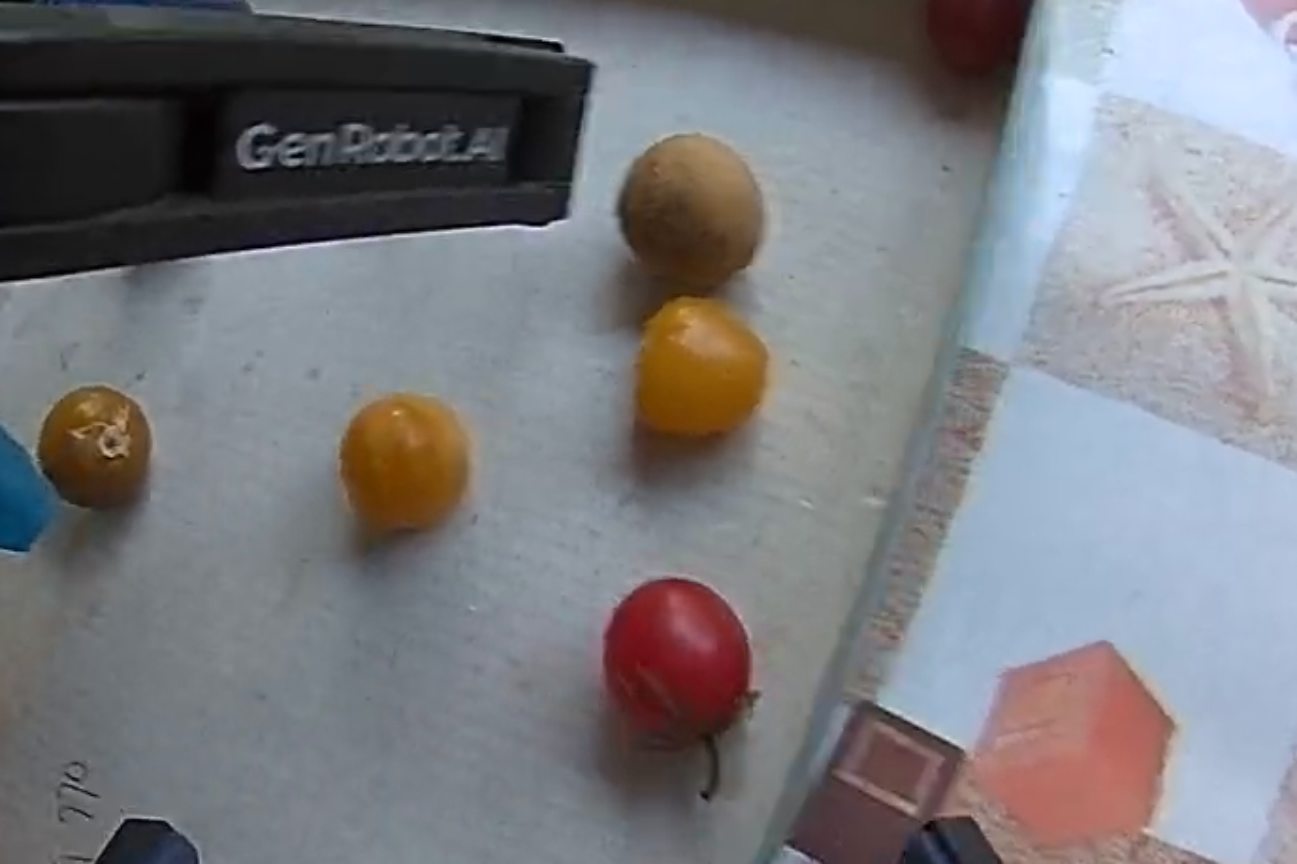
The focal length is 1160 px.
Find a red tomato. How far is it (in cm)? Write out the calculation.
Location: (671, 644)
Edges: (614, 613), (742, 713)
Apparent size = sqrt((742 - 614)^2 + (713 - 613)^2) = 162 px
Actual size: about 2.3 cm
Distance = focal length * actual size / apparent size = 1160 * 2.3 / 162 = 16.5 cm
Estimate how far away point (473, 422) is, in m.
0.200
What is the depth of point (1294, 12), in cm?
17.9
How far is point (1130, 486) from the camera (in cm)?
16.8
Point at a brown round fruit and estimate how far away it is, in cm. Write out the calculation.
Location: (691, 192)
Edges: (639, 156), (747, 264)
Apparent size = sqrt((747 - 639)^2 + (264 - 156)^2) = 153 px
Actual size: about 2.5 cm
Distance = focal length * actual size / apparent size = 1160 * 2.5 / 153 = 19.0 cm
